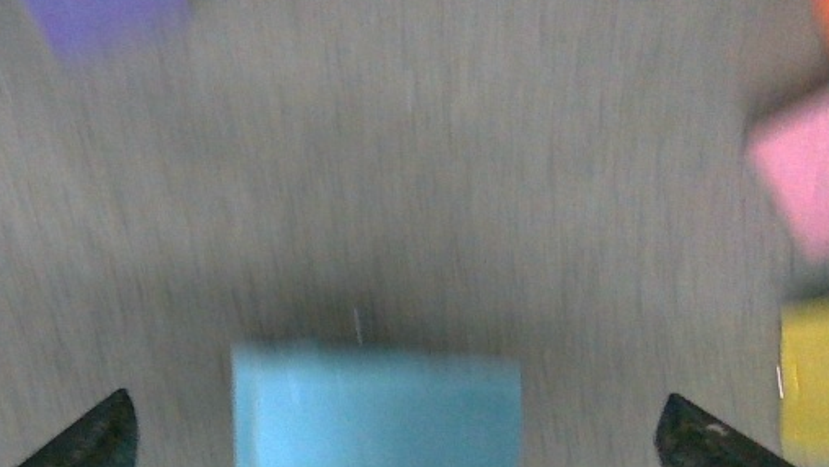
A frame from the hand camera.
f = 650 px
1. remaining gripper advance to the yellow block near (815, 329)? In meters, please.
roughly 0.167 meters
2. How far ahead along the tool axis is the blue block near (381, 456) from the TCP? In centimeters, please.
roughly 3.1 centimeters
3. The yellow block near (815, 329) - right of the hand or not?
yep
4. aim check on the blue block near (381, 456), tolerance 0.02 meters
nope
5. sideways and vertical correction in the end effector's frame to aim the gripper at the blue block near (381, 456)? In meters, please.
0.003 meters right and 0.034 meters down
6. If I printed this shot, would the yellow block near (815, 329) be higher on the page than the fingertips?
yep
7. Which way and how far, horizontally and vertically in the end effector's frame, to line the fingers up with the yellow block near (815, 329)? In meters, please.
0.210 meters right and 0.088 meters down
